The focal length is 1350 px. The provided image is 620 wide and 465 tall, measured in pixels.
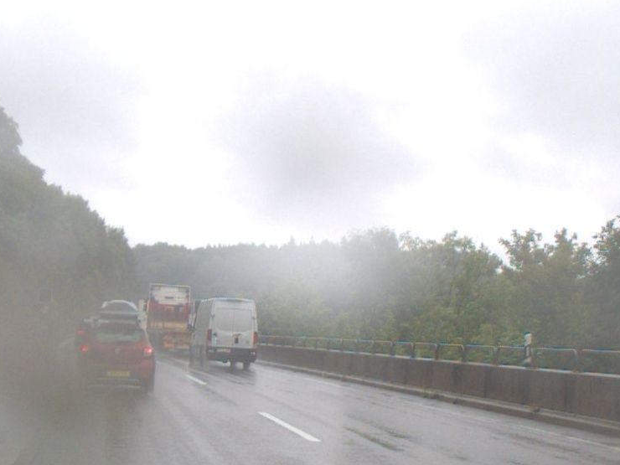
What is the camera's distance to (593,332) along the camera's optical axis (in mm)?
39362

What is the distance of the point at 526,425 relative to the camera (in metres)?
22.6

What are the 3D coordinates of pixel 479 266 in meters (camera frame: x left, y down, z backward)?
(-9.49, 1.91, -77.60)

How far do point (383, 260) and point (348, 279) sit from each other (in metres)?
3.10

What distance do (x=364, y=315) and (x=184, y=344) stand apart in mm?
9776

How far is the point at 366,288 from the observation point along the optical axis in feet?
211

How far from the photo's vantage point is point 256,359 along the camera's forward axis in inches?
2001

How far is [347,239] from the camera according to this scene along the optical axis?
6567cm

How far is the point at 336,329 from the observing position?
243 ft

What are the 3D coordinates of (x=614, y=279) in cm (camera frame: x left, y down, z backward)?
(-771, 116, -3533)

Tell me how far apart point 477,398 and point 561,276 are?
16.2m

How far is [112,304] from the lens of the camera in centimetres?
2891

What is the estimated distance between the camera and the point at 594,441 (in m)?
19.5

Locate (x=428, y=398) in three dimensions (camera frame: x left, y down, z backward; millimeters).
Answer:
(-2704, 3633, -31225)

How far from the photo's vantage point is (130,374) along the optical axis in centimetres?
2872
